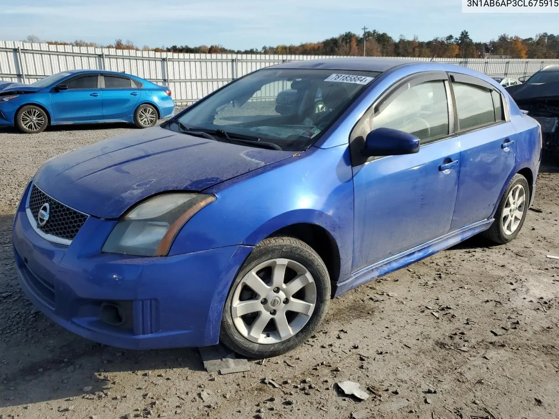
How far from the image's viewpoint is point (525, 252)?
4760mm

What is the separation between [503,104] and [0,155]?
790 cm

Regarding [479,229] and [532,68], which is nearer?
[479,229]

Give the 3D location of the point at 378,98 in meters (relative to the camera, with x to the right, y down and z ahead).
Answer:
(0.66, -0.74, 3.27)

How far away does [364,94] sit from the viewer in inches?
128

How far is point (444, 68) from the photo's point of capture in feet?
12.9

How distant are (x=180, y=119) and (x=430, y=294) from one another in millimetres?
2434

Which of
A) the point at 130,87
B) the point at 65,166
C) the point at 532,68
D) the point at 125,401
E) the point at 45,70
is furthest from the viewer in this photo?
the point at 532,68

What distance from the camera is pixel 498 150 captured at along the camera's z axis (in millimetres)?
4145

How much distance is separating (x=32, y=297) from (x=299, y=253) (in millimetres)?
1520

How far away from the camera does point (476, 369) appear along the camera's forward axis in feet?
9.33

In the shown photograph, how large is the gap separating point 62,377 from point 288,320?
1291 millimetres

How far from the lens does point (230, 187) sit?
255 cm

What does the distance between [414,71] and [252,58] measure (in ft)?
67.4

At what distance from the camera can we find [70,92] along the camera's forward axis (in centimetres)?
1138

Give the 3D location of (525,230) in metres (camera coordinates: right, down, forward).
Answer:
(2.72, 0.23, 5.42)

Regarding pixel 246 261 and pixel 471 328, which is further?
pixel 471 328

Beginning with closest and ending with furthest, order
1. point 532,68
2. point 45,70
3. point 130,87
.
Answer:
point 130,87 < point 45,70 < point 532,68

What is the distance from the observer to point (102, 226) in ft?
7.98

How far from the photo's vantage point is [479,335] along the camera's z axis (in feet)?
10.6

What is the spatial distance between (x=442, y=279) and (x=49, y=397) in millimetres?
3010

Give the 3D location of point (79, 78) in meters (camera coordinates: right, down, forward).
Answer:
(-4.73, -3.11, 11.58)

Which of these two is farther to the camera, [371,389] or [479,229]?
[479,229]
